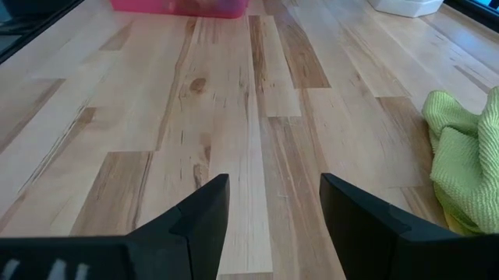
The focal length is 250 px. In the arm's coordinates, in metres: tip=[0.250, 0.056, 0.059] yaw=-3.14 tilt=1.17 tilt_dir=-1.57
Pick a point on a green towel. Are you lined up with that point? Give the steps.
Green towel: pixel (463, 131)
Where the gripper would land if lowered vertically: (268, 252)
Offset right in the image: about 0.165 m
Offset up in the image: about 0.090 m
Image right, in the arm's axes = (cos(yaw), sin(yaw)) = (cos(-3.14), sin(-3.14)) = (-1.000, -0.002)
Image up, in the arm's axes = (-sin(yaw), cos(yaw)) = (0.002, -1.000)
Move = offset right * image right + offset up * image up = 0.165 * (-1.000, -0.002) + 0.090 * (0.002, -1.000) = (-0.165, -0.090) m
New position = tip + move = (0.250, 0.056) + (-0.165, -0.090) = (0.085, -0.034) m
Distance to move = sqrt((-0.165)^2 + (-0.090)^2) = 0.188 m
Lined up (within 0.02 m)? 0.188 >= 0.02, so no
